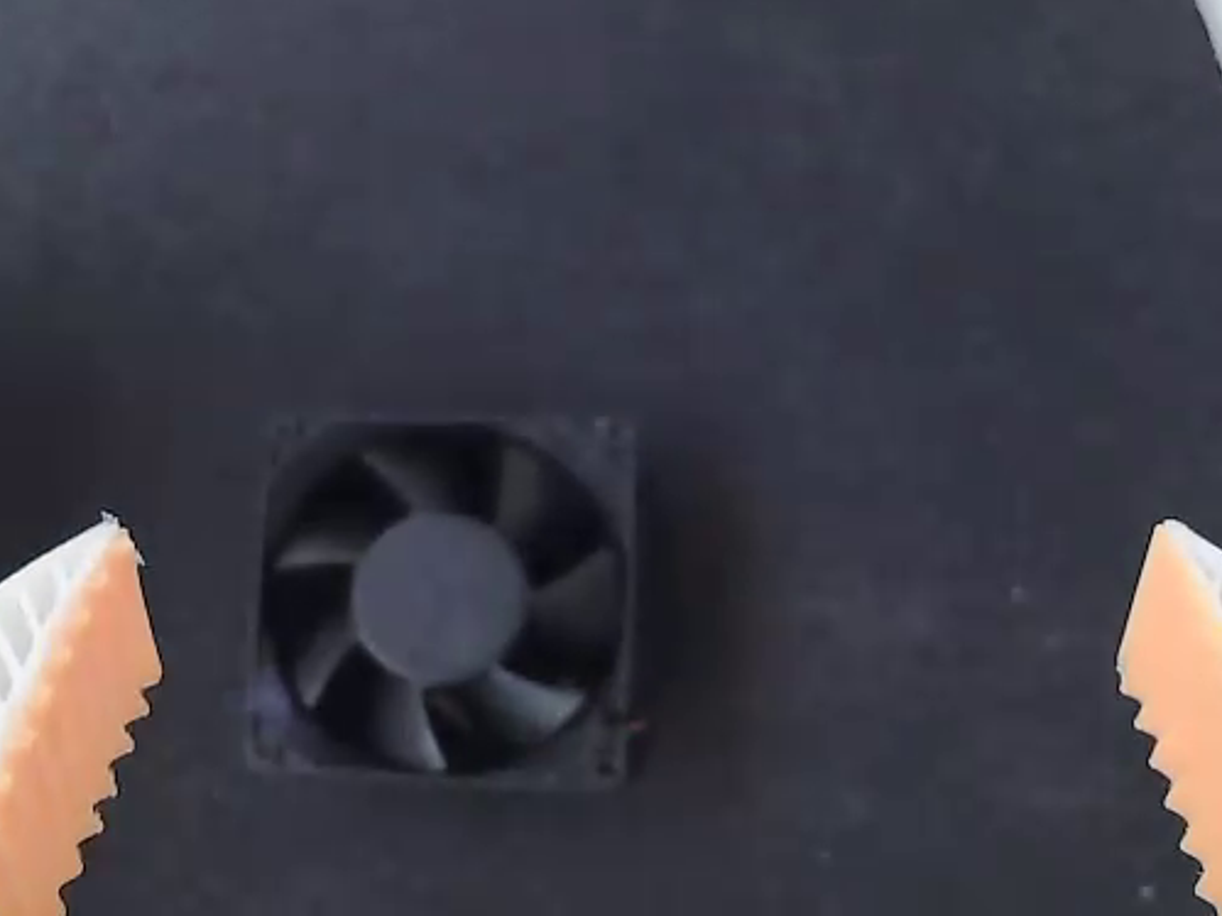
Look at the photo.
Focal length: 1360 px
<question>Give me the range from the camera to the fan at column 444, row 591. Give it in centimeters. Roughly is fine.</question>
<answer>about 32 cm</answer>
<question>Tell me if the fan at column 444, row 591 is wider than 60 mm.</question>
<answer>yes</answer>
